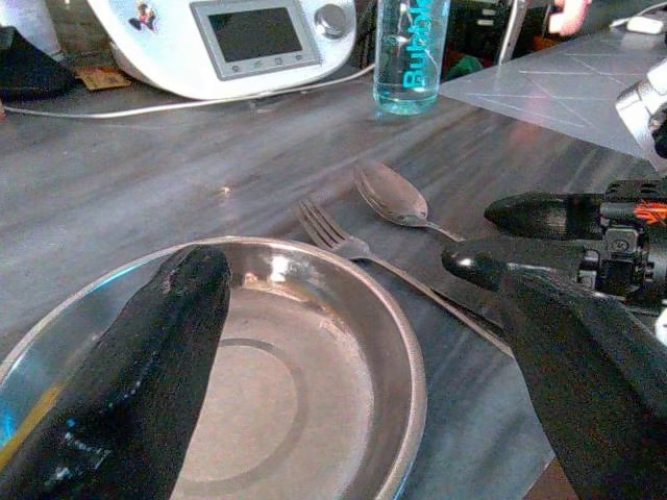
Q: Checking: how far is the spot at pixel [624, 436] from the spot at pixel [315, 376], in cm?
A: roughly 13.5 centimeters
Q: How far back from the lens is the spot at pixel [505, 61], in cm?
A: roughly 61.9 centimeters
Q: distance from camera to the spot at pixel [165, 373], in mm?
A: roughly 65 millimeters
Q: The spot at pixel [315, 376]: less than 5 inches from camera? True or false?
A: false
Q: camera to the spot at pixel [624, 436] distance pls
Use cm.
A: roughly 6.1 centimeters
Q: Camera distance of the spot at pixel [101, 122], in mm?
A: roughly 403 millimeters
